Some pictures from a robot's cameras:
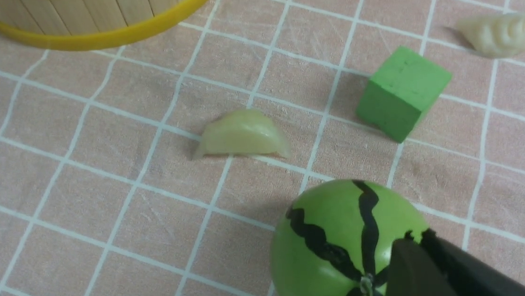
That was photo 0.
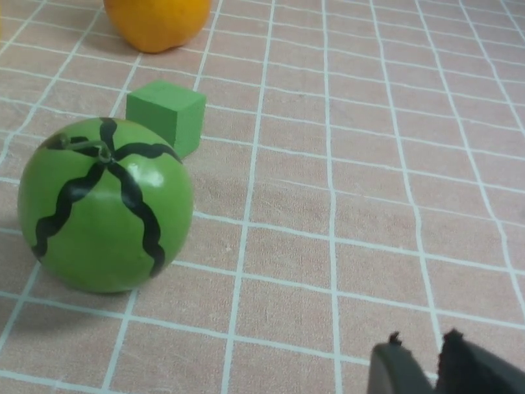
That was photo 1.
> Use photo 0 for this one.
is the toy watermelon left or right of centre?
Right
